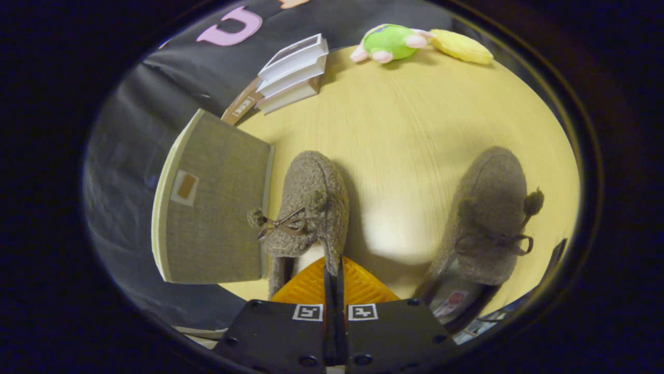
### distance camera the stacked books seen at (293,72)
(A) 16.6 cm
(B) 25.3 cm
(B) 25.3 cm

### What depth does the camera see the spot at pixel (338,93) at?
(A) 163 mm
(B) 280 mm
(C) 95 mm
(B) 280 mm

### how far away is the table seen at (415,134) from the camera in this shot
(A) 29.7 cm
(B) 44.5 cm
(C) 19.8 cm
(C) 19.8 cm

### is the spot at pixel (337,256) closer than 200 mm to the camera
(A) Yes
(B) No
(A) Yes

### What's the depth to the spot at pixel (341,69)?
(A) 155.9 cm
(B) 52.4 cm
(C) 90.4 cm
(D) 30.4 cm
(D) 30.4 cm

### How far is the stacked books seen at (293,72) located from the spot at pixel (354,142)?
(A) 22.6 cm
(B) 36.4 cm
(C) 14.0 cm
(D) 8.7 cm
(A) 22.6 cm

